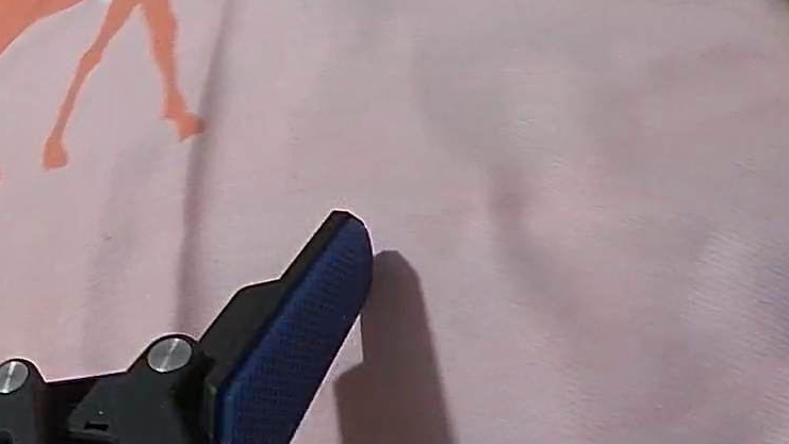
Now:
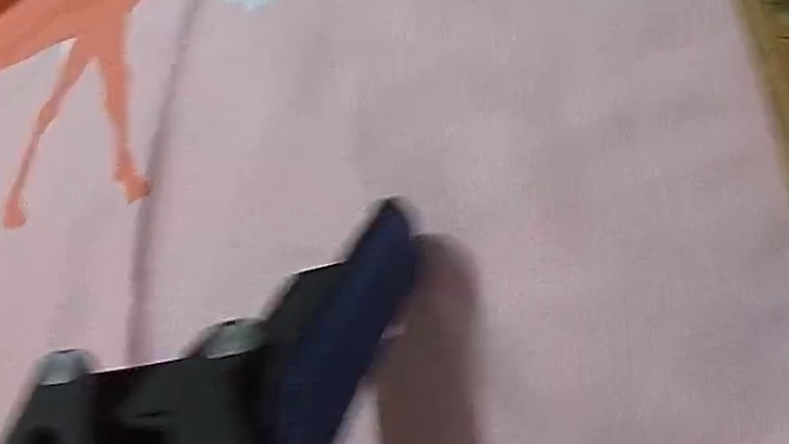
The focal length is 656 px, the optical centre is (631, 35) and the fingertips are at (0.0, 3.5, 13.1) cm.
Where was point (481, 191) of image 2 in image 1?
[537, 129]
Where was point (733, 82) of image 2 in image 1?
[772, 34]
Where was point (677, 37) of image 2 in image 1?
out of view
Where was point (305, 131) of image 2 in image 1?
[360, 75]
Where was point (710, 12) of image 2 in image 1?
out of view
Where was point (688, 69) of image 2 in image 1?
[730, 21]
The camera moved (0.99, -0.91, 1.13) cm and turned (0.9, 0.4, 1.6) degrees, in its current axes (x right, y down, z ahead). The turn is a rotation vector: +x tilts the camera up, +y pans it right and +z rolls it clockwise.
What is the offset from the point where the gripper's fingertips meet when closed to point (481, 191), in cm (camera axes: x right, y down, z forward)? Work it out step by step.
In image 1: (537, 129)
Lens distortion: too large to triangulate
Depth ≈ 12.8 cm
Right of the camera ≈ -3.0 cm
Down from the camera ≈ 3.2 cm
Offset = (right, down, depth) - fingertips = (-3.0, 3.2, 12.8) - (0.0, 3.5, 13.1) = (-3.0, -0.3, -0.3) cm
Between the fingers? maybe
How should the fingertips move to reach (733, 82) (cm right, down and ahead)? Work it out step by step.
In image 1: (772, 34)
Lens distortion: small
Corrected for the turn = (772, 34) rotated by (-0.9, -0.4, -1.6) degrees = (767, 40)
Disparity in y = 40 - 82 = -42 px
Pixels from centre = 40 - 35 = 5 px
Depth = (focal length · move down - pixels from centre · move ahead) / disparity = (656 · (-0.91) - 5 · 1.13) / (-42) = (-596.96 - 5.65) / (-42) = -602.61 / (-42) = 14.3 cm
Right of the camera = (x - centre x) · depth / focal length = (733 - 631) · 14.3 / 656 = 2.2 cm
Down from the camera = (y - centre y) · depth / focal length = (82 - 35) · 14.3 / 656 = 1.0 cm
Offset = (right, down, depth) - fingertips = (2.2, 1.0, 14.3) - (0.0, 3.5, 13.1) = (2.2, -2.5, 1.2) cm
Between the fingers? no
